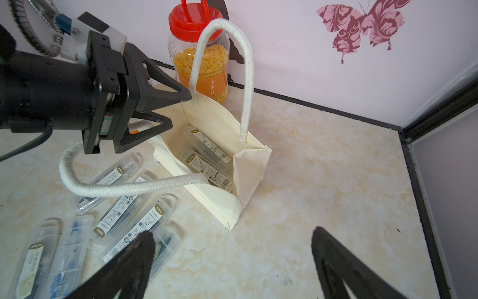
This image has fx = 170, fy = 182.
How far off are the gripper fingertips from the canvas bag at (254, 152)?
about 6.8 inches
In the camera's picture, would you move the gripper up or down to point at the handle at (218, 24)?
up
If we only count the gripper's forward direction, how far is the red-lidded jar from the fingertips?
about 13.2 inches
Need to know: does aligning with the handle at (218, 24) require a leftward move of the jaws? Answer yes or no.
yes
Give me the depth of the handle at (218, 24).
about 7.6 inches
What lateral offset do the fingertips have to make up to be aligned with the red-lidded jar?
3.3 inches left
Wrist camera view: which way, up or down, to aim the gripper at the red-lidded jar?
up
